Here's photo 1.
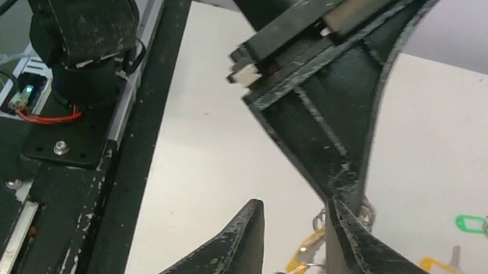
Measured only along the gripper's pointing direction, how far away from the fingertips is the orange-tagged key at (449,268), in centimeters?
12.1

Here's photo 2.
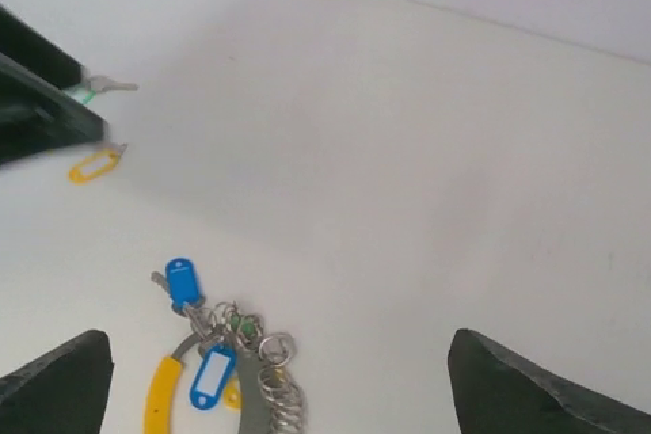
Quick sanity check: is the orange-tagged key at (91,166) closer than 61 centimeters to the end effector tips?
Yes.

